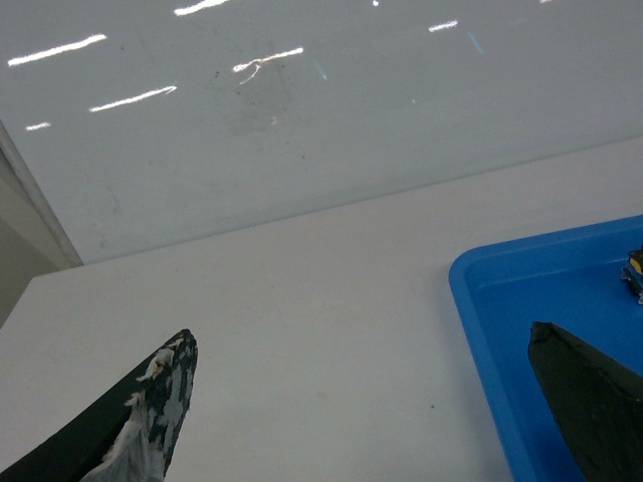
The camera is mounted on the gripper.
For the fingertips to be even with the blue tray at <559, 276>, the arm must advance 22.4 cm.
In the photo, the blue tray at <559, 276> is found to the right of the gripper.
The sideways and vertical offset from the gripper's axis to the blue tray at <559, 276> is 19.8 cm to the right and 13.0 cm down.
